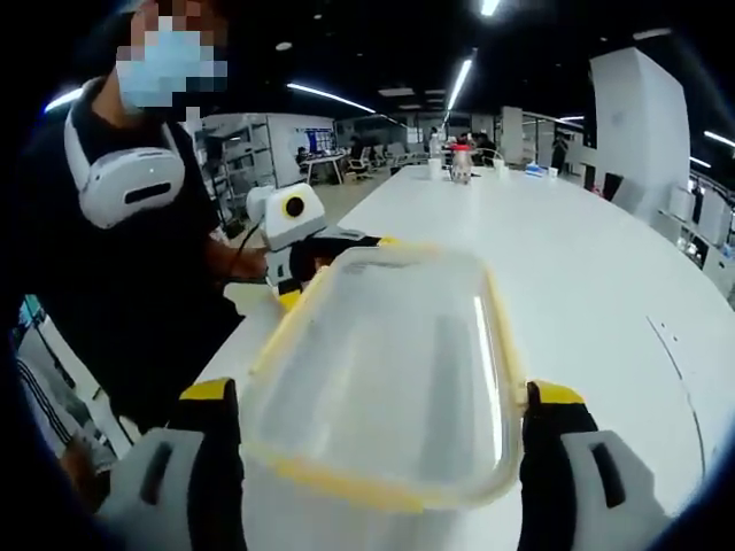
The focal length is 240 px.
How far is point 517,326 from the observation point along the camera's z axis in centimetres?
22.9

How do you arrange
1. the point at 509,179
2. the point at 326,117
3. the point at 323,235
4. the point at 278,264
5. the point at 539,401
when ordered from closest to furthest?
the point at 539,401
the point at 278,264
the point at 323,235
the point at 509,179
the point at 326,117

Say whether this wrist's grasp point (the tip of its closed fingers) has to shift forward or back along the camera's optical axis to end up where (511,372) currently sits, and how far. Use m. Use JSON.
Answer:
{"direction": "back", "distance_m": 0.028}

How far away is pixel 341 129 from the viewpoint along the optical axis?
5405 mm

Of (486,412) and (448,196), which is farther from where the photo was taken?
(448,196)

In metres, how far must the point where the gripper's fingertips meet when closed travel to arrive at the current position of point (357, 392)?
0.073

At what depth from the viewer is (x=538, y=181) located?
1.071 meters

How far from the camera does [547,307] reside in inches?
9.68

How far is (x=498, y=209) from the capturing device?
0.592 m

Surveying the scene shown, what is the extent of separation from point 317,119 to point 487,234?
6.753 m

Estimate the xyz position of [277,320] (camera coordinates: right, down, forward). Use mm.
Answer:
(-125, 50, 275)

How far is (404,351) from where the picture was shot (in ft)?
0.716

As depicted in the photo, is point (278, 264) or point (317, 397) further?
point (278, 264)

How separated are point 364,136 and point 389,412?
6.491 meters

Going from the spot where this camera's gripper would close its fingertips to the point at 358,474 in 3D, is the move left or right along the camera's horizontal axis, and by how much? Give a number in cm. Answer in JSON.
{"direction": "left", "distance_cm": 2.6}

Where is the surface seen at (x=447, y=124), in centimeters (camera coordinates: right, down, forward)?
(171.6, -398.2, 512.6)

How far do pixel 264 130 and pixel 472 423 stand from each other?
17.882 feet

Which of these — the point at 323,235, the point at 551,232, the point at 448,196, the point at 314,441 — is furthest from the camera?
the point at 448,196

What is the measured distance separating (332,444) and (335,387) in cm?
5.2

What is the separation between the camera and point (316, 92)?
13.551 ft

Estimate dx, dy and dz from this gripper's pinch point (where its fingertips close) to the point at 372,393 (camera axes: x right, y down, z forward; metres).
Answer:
(-0.017, 0.037, 0.055)

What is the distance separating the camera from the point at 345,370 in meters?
0.203

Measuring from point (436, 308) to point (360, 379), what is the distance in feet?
0.398

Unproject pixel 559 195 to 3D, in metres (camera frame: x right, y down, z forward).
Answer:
(0.784, -0.368, 0.799)

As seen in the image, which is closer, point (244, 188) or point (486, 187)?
point (486, 187)

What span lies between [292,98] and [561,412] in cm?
616.1

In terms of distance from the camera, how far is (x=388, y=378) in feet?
0.637
